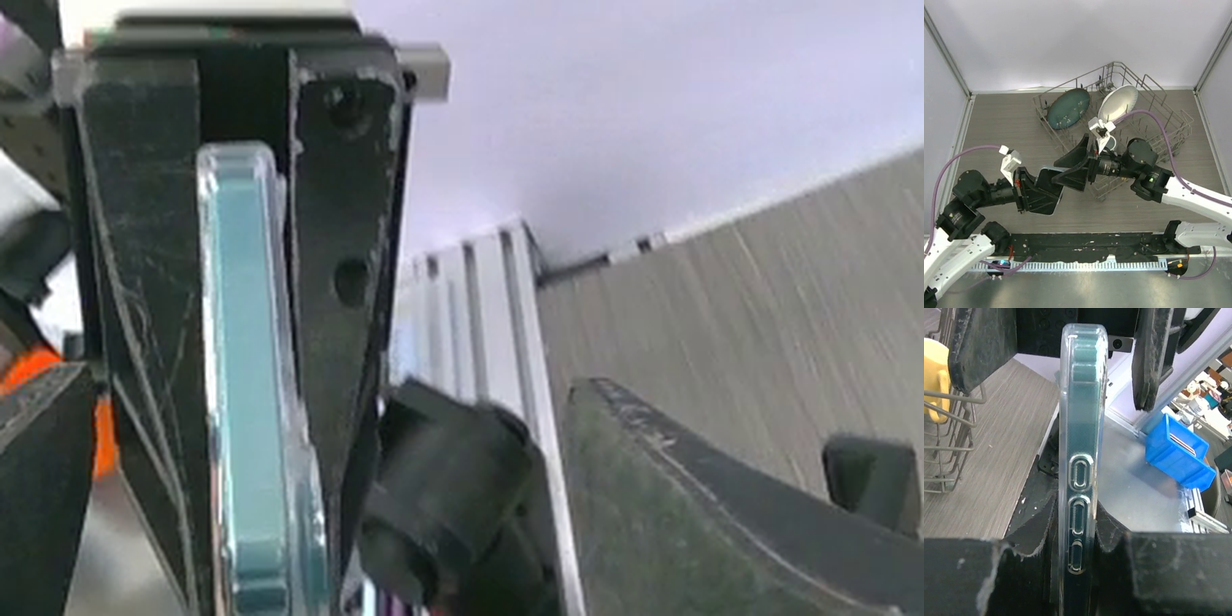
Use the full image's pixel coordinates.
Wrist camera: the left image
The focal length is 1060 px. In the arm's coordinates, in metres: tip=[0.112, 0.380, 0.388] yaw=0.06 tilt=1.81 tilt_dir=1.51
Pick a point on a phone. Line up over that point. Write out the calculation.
Phone: pixel (255, 493)
Spot straight below the gripper: (324, 402)
Gap right in the picture ≈ -0.003 m
Gap up in the picture ≈ -0.024 m
Picture right, in the arm's axes = (cos(yaw), sin(yaw)) = (cos(0.06), sin(0.06)) = (0.998, 0.060)
Picture up, in the arm's axes = (-sin(yaw), cos(yaw)) = (-0.060, 0.998)
Move = gap right * picture right + gap up * picture up = -0.003 * (0.998, 0.060) + (-0.024) * (-0.060, 0.998) = (-0.002, -0.024) m
Target = tip + move = (0.112, 0.380) + (-0.002, -0.024) = (0.110, 0.356) m
Length of the move = sqrt((-0.002)^2 + (-0.024)^2) = 0.024 m
Lined up to begin with (within 0.02 m)? 0.024 >= 0.02, so no
